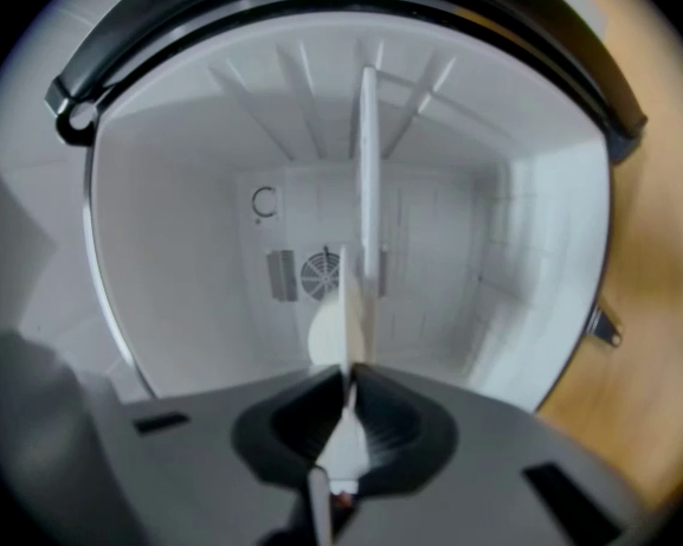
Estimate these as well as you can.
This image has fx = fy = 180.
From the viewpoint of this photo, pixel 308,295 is 0.287 meters away.
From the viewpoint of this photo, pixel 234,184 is 0.232 meters away.
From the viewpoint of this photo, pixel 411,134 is 0.142 meters away.
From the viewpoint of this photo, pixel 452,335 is 0.300 meters away.
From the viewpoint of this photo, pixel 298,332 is 0.308 meters away.
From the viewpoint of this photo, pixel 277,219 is 0.256 meters away.
